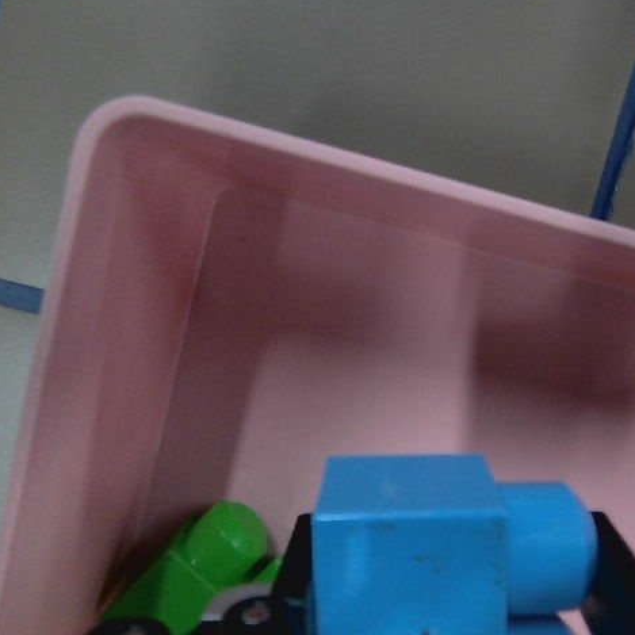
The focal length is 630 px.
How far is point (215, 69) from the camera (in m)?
0.24
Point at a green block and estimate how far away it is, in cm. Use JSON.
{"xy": [213, 554], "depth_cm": 23.1}
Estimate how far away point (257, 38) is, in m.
0.24
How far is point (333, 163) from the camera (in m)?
0.15
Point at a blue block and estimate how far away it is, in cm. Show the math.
Position in the image: (409, 530)
Endpoints: (313, 544), (507, 544)
Size in pixels = 507 - 313 = 194 px
Actual size ~ 3.6 cm
Distance from the camera = focal length * actual size / size in pixels = 630 * 3.6 / 194 = 11.7 cm
